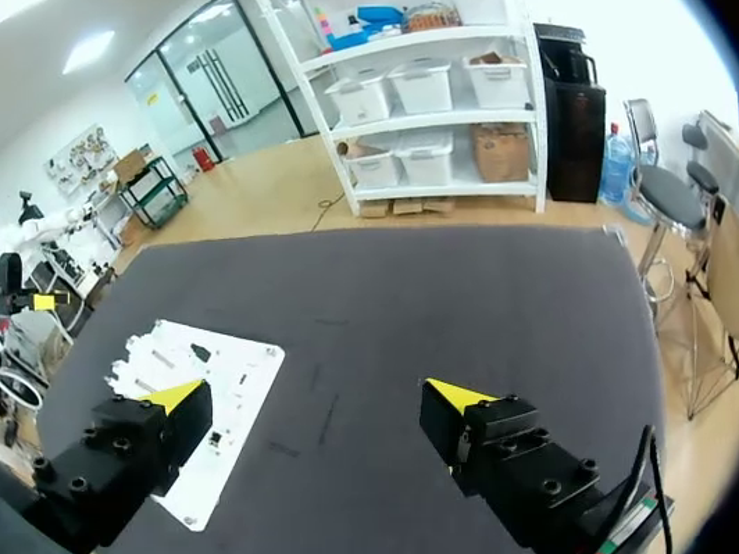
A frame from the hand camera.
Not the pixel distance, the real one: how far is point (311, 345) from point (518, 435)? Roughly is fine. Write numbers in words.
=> thirty centimetres
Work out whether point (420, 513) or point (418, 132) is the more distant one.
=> point (418, 132)
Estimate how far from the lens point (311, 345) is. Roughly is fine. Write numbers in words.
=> thirty-four centimetres
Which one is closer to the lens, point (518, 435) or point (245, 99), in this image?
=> point (518, 435)
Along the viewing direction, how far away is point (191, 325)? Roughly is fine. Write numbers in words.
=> forty-two centimetres
